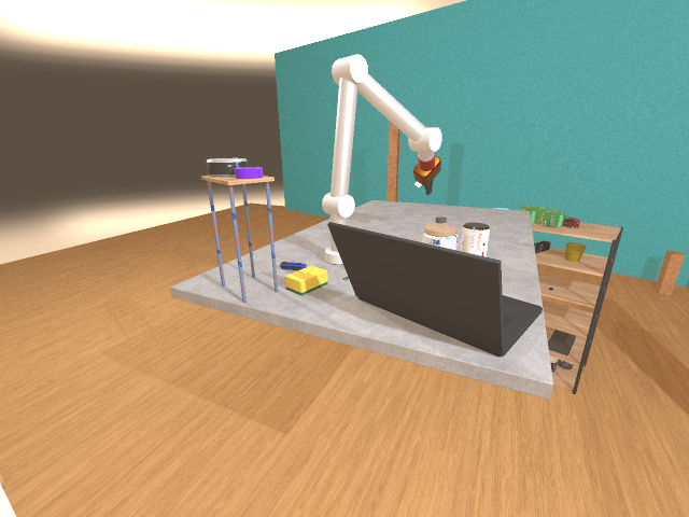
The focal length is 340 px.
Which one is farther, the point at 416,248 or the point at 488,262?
the point at 416,248

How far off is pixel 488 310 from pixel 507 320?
0.17m

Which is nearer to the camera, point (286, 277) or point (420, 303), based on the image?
point (420, 303)

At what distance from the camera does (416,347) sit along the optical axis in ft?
1.89

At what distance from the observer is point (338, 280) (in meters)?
0.85

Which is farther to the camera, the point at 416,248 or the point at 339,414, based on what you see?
the point at 339,414

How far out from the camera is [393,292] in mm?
636

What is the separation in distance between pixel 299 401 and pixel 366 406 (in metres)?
0.33

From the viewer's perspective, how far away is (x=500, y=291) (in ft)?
1.50

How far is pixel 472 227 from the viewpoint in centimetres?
85.7

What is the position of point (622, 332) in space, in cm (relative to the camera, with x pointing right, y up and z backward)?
(181.0, -48.0, -219.4)

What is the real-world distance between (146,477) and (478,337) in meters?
1.40

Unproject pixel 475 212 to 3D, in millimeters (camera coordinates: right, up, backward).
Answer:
(622, 218, -1604)

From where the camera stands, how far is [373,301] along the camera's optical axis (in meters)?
0.71

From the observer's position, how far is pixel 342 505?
1.18 meters

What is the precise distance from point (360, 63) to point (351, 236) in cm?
49.2

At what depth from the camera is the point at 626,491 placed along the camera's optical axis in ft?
3.97

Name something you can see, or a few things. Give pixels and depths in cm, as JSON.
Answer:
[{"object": "can", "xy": [224, 166], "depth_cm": 70.0}, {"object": "sponge", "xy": [306, 280], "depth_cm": 76.9}, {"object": "laptop", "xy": [434, 288], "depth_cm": 54.5}]
